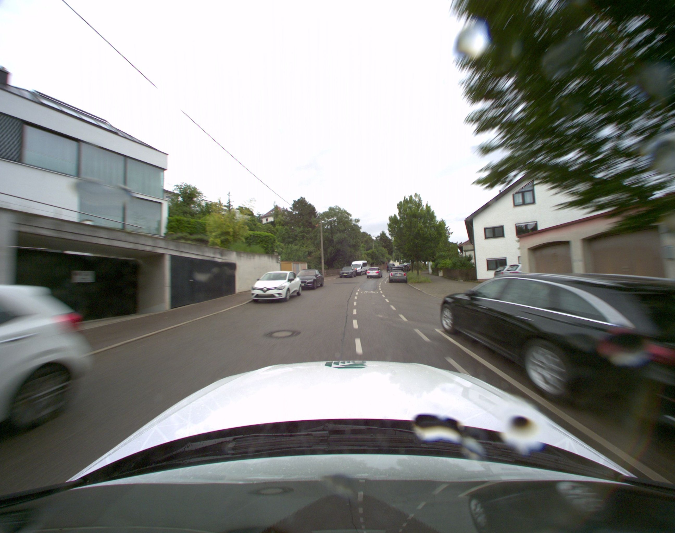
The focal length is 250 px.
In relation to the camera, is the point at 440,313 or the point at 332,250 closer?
the point at 440,313

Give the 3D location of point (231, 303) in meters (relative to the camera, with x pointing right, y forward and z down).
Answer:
(-5.20, 11.90, 1.76)

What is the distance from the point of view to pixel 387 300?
1249 centimetres

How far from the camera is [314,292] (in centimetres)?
1749

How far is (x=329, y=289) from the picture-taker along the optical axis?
19.3 meters

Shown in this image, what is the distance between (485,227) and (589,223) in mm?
12921

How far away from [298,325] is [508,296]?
16.8ft

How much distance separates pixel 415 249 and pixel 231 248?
17448mm

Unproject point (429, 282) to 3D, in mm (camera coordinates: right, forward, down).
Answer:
(8182, 23566, 1579)

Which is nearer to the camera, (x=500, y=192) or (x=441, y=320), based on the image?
(x=500, y=192)

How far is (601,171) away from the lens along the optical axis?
4.36 meters

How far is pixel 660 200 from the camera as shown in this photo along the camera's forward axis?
4.66m

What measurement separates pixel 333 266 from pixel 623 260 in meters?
41.9

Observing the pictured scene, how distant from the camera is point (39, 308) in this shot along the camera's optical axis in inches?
106

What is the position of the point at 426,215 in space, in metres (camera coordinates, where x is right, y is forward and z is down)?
(8.15, 24.47, -4.78)

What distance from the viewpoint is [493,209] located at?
2140cm

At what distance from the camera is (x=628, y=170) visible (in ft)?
13.1

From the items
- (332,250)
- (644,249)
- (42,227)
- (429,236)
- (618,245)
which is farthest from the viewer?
(332,250)

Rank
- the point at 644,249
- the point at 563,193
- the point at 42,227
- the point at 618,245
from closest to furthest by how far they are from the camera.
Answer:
the point at 563,193
the point at 42,227
the point at 644,249
the point at 618,245

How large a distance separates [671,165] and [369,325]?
6.05 meters

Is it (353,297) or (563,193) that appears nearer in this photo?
(563,193)

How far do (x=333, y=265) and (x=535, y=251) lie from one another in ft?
125

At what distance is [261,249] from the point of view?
22.4 m
